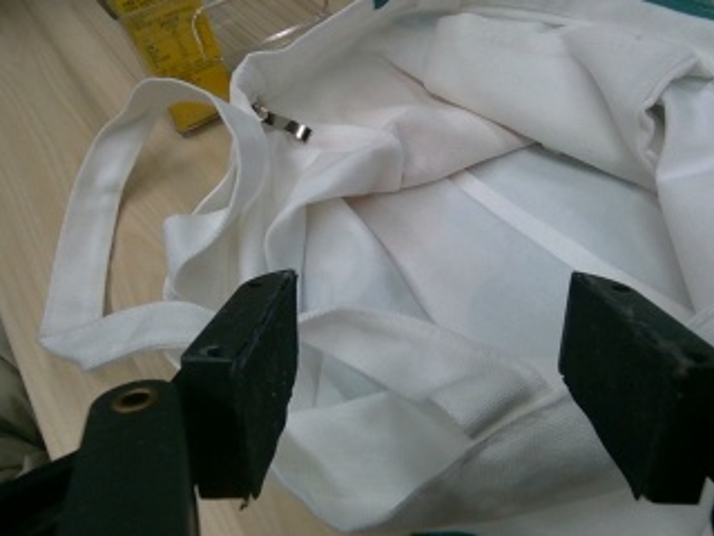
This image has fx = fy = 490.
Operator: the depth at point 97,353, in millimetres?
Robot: 179 millimeters
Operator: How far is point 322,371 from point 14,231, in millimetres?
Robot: 217 millimeters
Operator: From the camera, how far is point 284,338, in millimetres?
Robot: 89 millimeters
